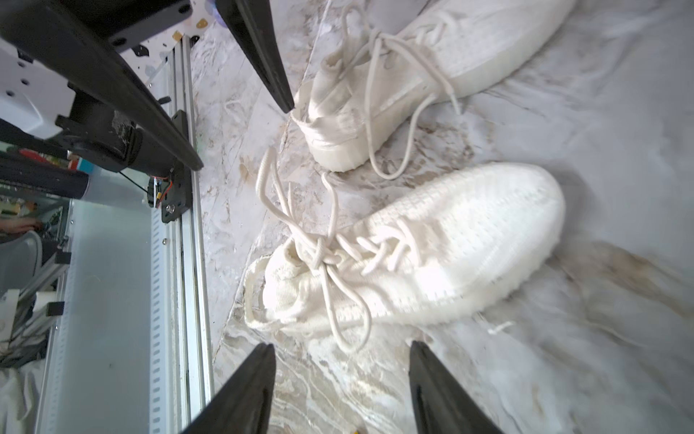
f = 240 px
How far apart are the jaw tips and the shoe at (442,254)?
9.4 cm
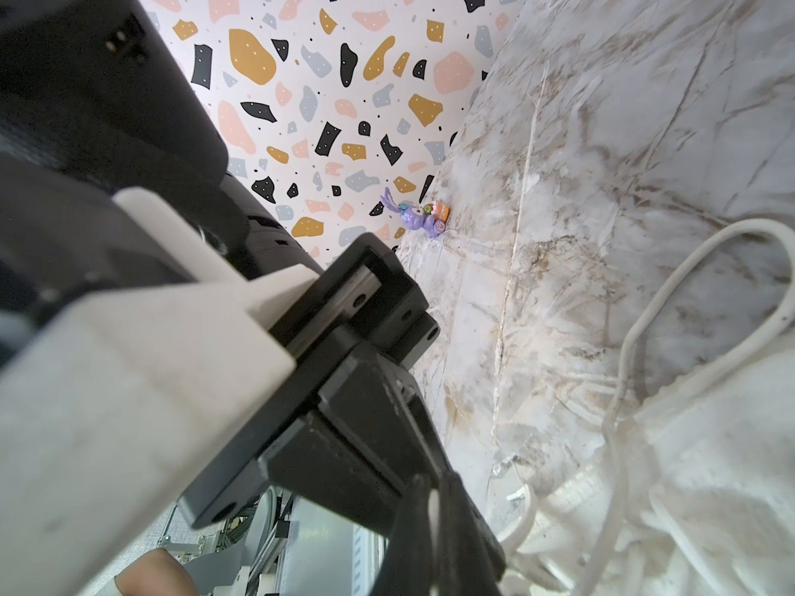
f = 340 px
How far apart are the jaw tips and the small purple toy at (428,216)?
37.9 cm
